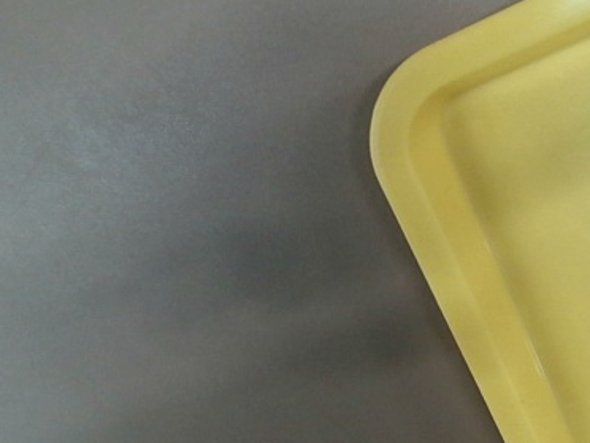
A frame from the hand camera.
Can you tell me which is farther away, point (73, 331) or point (379, 129)? Reply in plain English.
My answer is point (73, 331).
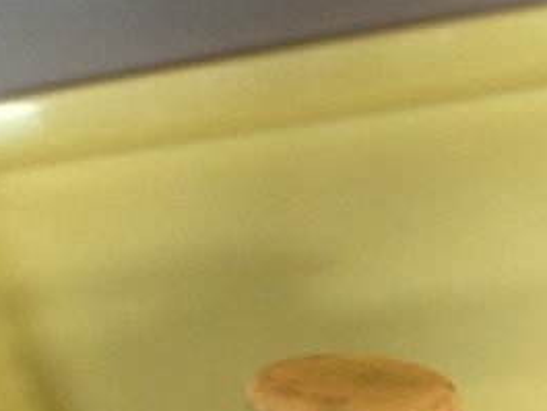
Can you tell me which is farther away, point (275, 407) or point (172, 129)? Reply in plain English.
My answer is point (172, 129).
